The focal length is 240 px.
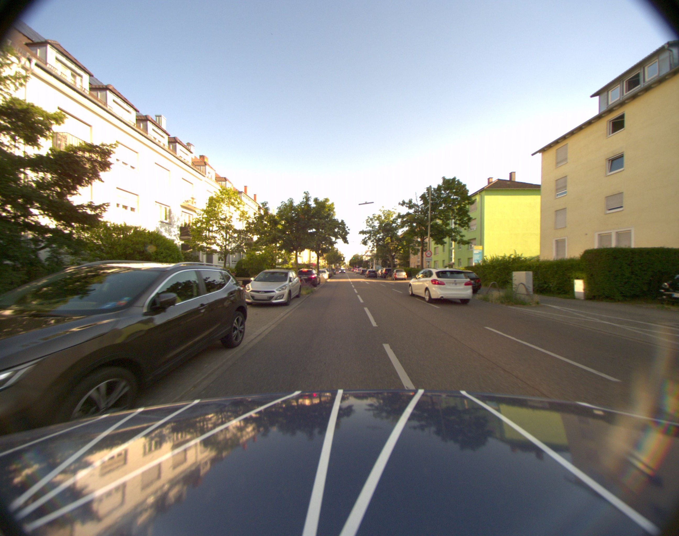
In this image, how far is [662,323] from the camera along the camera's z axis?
6893 mm

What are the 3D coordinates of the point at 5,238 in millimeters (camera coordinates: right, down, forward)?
(-7432, -719, 5284)

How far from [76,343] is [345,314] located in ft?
23.0

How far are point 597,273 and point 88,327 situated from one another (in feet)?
51.0

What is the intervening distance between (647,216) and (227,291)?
23.4 m

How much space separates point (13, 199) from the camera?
5.13 metres

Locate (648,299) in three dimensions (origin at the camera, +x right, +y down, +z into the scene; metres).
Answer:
(13.11, 1.22, 10.16)

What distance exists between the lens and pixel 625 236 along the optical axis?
52.2ft

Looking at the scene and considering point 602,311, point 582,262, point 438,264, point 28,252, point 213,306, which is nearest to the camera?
point 213,306

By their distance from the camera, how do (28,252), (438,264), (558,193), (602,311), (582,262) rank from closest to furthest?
(28,252) → (602,311) → (582,262) → (558,193) → (438,264)

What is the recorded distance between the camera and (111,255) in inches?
419

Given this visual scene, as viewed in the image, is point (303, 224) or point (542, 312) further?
point (303, 224)

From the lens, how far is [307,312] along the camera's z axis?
30.1 ft

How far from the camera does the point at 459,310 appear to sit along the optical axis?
9405mm

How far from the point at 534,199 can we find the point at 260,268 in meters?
35.7

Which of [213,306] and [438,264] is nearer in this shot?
[213,306]

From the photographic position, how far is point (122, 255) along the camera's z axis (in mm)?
11045

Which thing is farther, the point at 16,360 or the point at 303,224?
the point at 303,224

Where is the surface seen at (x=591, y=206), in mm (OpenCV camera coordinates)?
(18803, -4772, 17852)

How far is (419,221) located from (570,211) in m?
12.0

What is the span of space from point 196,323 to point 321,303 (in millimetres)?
7960

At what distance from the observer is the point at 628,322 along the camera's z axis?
7.26 m

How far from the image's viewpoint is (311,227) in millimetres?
13499
